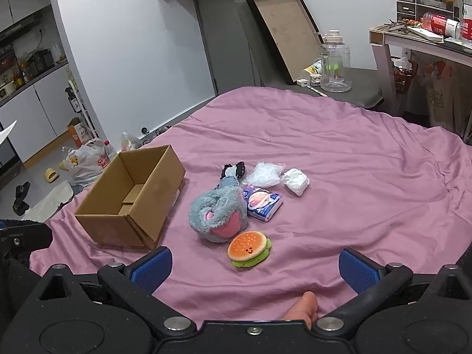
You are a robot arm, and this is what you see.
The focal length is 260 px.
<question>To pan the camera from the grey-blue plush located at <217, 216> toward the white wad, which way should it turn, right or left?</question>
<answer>right</answer>
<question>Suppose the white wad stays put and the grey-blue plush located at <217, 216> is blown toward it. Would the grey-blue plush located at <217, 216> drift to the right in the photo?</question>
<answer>yes</answer>
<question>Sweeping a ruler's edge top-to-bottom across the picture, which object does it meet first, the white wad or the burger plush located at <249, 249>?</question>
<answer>the white wad</answer>
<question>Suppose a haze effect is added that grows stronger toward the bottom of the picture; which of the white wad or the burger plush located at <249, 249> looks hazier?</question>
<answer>the burger plush</answer>
